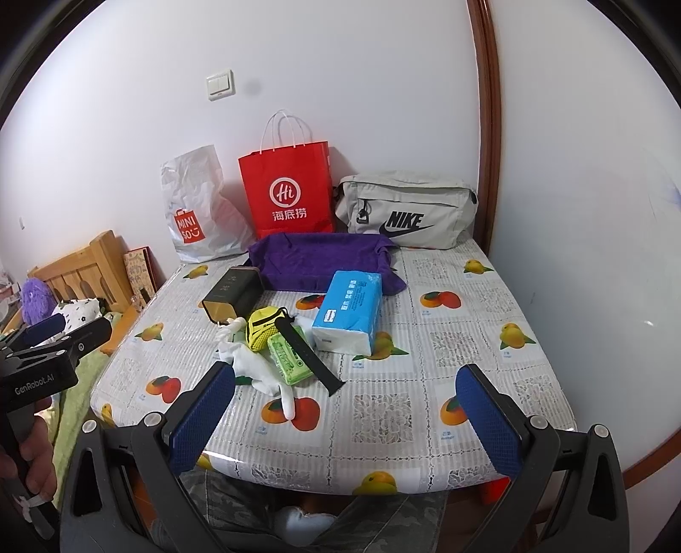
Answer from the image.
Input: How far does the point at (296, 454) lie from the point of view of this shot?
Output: approximately 280 millimetres
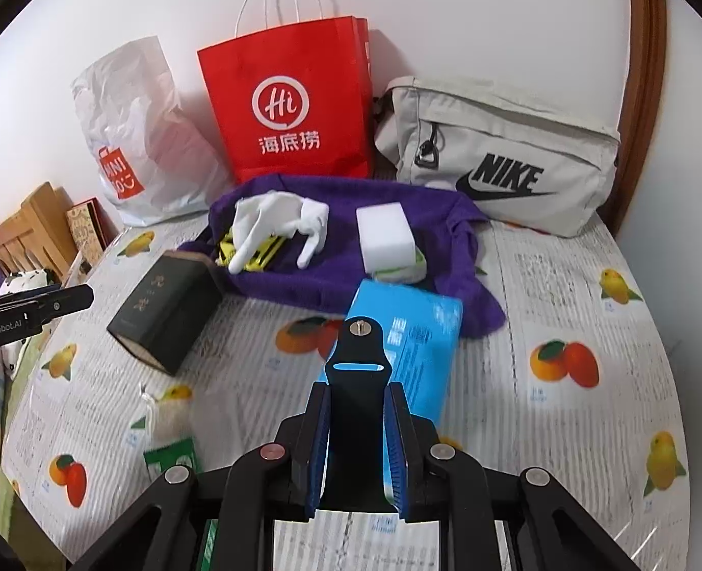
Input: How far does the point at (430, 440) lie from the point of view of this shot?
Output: approximately 79 millimetres
